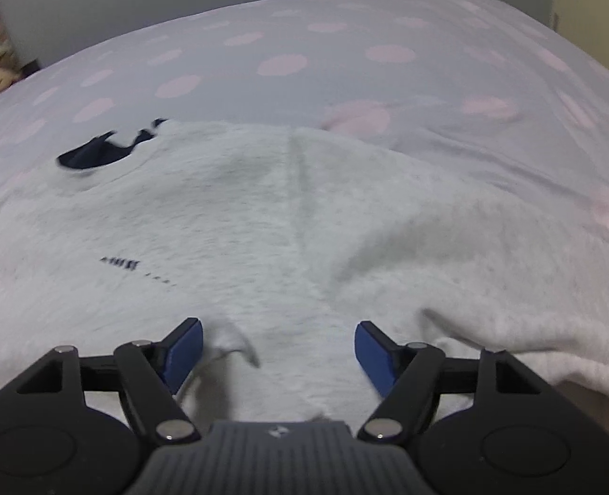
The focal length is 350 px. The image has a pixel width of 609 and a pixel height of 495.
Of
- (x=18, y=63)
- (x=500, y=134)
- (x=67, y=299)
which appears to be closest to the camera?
(x=67, y=299)

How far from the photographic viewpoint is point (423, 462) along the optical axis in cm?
4.5

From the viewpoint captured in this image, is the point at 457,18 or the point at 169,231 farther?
the point at 457,18

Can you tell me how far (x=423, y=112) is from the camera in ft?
1.020

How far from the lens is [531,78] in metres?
0.362

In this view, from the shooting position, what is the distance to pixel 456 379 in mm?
80

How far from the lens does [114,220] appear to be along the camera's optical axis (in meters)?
0.226

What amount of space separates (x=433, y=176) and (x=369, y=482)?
22.0 centimetres

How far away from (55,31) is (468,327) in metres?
1.934

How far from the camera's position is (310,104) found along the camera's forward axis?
337 millimetres

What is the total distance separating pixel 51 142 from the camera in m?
0.381

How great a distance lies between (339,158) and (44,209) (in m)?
0.253

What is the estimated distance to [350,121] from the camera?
0.308 metres

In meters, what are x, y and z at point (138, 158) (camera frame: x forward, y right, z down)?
(0.260, -0.136, -0.074)

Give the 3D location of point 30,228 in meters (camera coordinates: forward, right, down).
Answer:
(0.233, -0.233, -0.015)

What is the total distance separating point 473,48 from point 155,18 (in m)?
1.345

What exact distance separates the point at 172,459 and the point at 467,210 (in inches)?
8.47

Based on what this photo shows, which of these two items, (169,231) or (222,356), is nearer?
(222,356)

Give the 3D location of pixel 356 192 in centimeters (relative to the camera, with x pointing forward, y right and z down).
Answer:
(22.6, 3.4, -3.6)

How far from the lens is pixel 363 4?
0.614 meters

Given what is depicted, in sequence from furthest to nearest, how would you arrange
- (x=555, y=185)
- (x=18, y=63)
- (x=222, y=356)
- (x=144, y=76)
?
(x=18, y=63)
(x=144, y=76)
(x=555, y=185)
(x=222, y=356)

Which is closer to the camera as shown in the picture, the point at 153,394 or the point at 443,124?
the point at 153,394

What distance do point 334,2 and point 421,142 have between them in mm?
585
